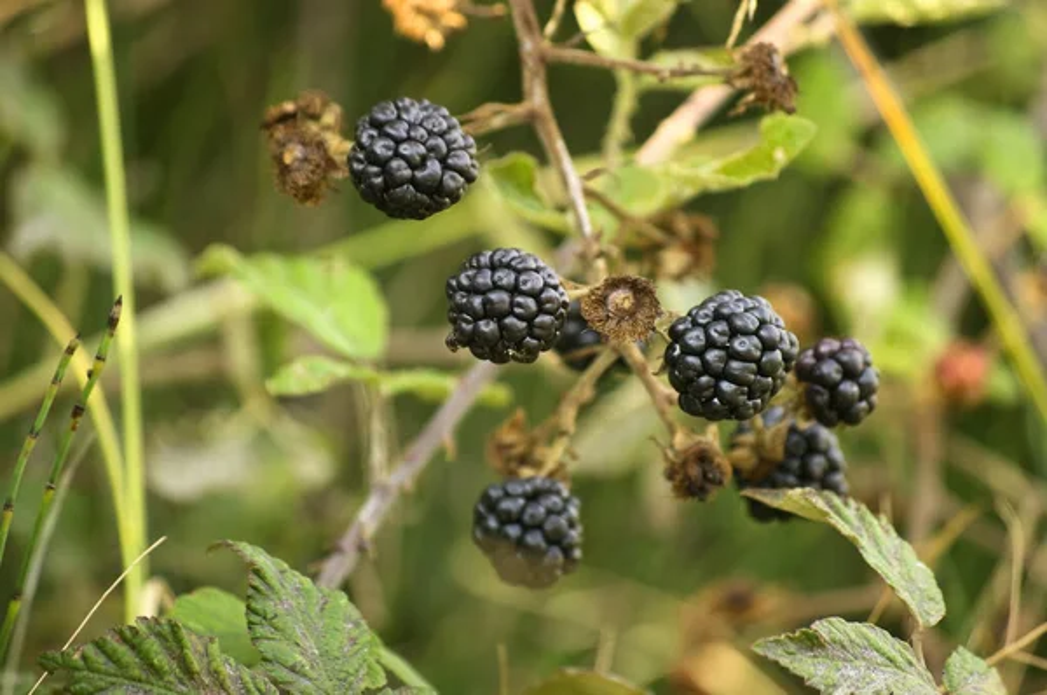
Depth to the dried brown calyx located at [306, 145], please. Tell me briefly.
8.7in, roughly.
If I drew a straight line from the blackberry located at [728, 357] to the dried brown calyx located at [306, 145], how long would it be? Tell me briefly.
approx 2.5in
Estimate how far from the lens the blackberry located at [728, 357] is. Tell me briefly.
Depth: 7.9in.
